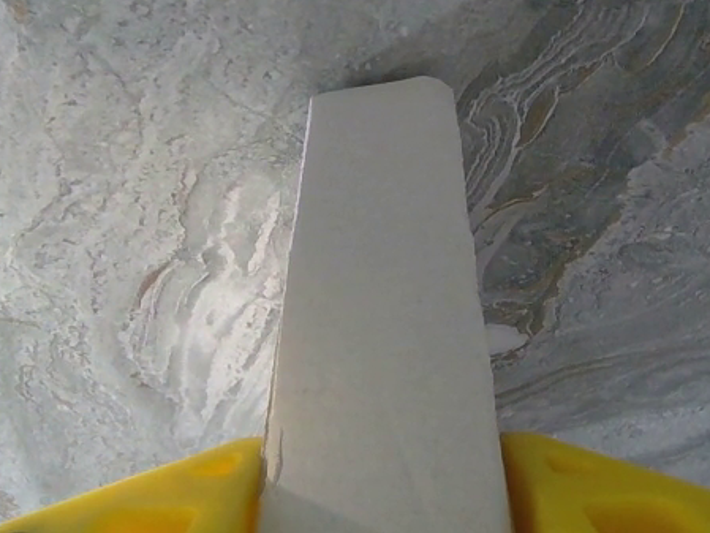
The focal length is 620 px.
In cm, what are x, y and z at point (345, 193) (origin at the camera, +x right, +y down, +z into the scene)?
(-0.2, -1.3, 10.8)

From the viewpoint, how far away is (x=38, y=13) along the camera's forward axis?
0.383ft

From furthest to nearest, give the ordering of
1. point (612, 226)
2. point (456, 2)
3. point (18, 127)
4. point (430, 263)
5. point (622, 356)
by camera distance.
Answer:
point (622, 356)
point (612, 226)
point (18, 127)
point (456, 2)
point (430, 263)

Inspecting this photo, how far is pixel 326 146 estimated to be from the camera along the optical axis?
11.7 cm

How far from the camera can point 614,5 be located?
116 millimetres

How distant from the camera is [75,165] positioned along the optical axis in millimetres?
147

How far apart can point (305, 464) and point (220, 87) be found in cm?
8.4

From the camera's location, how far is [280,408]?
3.31 inches

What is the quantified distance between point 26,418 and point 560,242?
0.21 m

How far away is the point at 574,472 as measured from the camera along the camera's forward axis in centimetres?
7.5

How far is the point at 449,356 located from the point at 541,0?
0.07 meters

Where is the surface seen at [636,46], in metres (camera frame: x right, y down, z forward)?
(0.058, -0.045, 0.123)

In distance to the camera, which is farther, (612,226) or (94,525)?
(612,226)

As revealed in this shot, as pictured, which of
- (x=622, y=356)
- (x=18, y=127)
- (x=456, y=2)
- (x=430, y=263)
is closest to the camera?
(x=430, y=263)

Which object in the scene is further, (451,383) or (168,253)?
(168,253)

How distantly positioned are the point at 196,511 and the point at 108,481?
26.3 centimetres

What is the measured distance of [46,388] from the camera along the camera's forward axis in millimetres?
231

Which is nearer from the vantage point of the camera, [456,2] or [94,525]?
[94,525]

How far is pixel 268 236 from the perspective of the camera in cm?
16.7

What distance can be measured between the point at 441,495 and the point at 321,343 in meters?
0.03

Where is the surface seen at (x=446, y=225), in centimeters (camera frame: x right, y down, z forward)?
(1.5, -0.7, 10.0)

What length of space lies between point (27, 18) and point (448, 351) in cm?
10.1

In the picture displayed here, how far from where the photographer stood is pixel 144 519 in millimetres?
73
